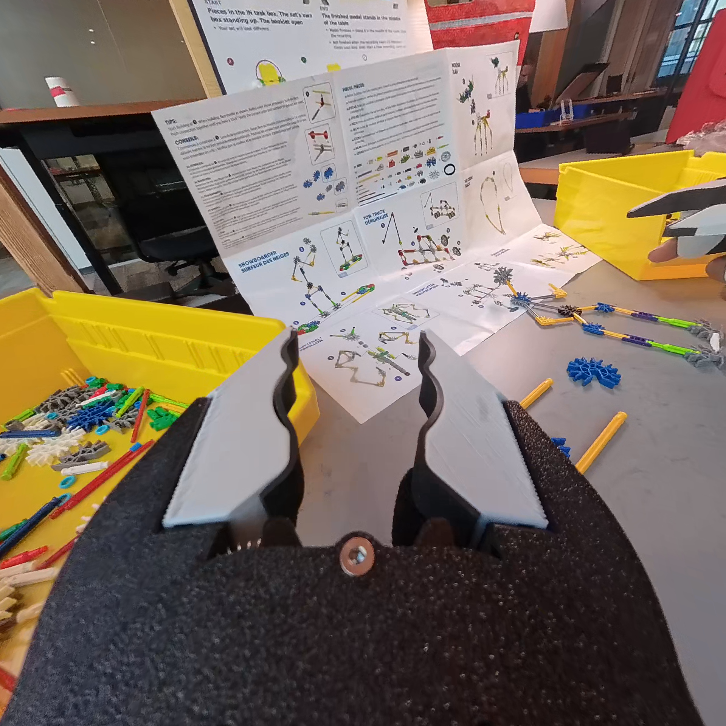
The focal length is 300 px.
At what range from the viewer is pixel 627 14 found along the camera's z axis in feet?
12.85

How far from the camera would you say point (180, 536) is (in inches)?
2.30

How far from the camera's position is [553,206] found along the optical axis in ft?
2.29

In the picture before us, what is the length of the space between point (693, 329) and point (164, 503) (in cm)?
43.7

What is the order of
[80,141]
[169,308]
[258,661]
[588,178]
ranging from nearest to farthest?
[258,661]
[169,308]
[588,178]
[80,141]

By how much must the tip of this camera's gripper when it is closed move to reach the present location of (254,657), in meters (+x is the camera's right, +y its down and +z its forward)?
(-0.015, 0.054, -0.111)

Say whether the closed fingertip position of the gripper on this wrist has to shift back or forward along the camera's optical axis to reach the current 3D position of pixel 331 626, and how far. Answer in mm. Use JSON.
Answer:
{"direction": "back", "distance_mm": 109}

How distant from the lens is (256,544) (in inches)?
2.63

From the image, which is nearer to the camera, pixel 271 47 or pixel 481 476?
pixel 481 476

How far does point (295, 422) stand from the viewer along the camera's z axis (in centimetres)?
19.8

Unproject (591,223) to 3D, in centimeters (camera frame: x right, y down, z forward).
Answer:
(35.1, -21.4, 46.8)

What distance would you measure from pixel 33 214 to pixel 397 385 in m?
2.49

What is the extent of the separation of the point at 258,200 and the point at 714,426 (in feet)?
1.48

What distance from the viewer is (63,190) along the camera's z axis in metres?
3.02

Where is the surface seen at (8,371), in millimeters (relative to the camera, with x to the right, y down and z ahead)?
(-317, 8, 272)

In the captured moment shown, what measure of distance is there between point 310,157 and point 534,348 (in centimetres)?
32.5

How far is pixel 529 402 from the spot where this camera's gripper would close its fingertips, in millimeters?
170

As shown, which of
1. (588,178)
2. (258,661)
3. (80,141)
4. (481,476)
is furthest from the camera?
(80,141)

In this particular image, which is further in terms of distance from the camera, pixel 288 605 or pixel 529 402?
pixel 529 402

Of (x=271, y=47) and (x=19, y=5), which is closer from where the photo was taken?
(x=271, y=47)

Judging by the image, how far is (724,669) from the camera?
127mm

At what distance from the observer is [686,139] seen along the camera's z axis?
1.766 ft

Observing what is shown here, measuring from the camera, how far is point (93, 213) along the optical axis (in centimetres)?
323.6

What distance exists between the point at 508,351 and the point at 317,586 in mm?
304

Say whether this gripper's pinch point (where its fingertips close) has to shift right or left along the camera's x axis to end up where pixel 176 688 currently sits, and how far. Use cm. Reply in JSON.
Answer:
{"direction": "left", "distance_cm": 2.4}

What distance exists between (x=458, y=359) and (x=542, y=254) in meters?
0.49

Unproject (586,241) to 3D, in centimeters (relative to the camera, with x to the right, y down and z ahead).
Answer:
(35.7, -19.5, 48.7)
